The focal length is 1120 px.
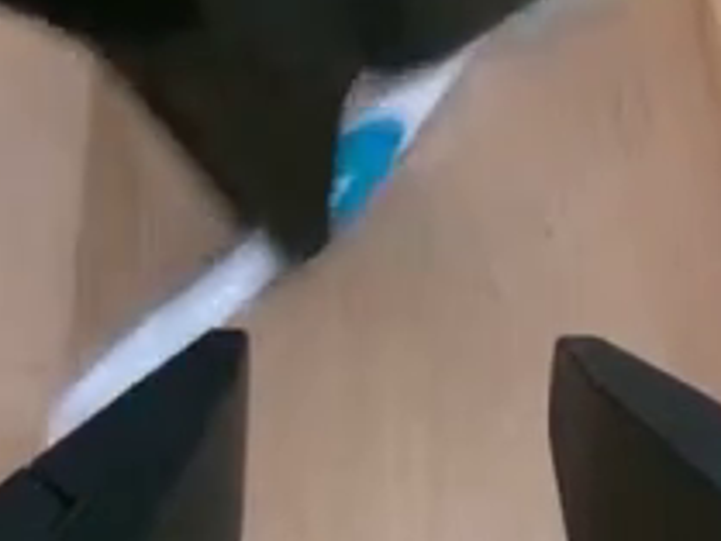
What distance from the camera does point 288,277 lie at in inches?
8.91

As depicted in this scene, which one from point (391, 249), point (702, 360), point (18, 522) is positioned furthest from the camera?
point (391, 249)

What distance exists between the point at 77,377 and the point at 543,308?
0.09 metres

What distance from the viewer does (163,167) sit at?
244 millimetres

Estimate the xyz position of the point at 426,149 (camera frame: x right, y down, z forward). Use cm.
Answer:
(1.3, -2.5, 23.3)

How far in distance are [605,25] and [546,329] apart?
0.07m

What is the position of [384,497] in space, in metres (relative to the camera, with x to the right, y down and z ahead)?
(0.004, 0.040, 0.203)

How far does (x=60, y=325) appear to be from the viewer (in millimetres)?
231

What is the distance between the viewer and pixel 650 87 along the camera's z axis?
229 millimetres

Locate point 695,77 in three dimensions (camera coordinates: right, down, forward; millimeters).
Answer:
(68, -39, 228)

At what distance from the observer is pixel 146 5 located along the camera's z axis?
0.559 feet

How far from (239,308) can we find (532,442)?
0.208ft

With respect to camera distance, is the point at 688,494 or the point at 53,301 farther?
the point at 53,301

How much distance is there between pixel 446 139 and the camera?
233 mm

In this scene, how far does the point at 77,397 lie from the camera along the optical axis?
0.725 feet

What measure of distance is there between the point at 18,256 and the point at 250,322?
5.7cm

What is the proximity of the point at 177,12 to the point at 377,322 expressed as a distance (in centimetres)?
7.7

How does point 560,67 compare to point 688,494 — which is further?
point 560,67

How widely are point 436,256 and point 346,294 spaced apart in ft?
0.06

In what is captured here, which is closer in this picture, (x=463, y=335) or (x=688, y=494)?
(x=688, y=494)

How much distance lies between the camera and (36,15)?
0.587 ft

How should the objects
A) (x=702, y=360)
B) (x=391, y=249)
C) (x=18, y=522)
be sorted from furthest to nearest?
(x=391, y=249) → (x=702, y=360) → (x=18, y=522)

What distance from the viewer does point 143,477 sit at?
0.242 ft
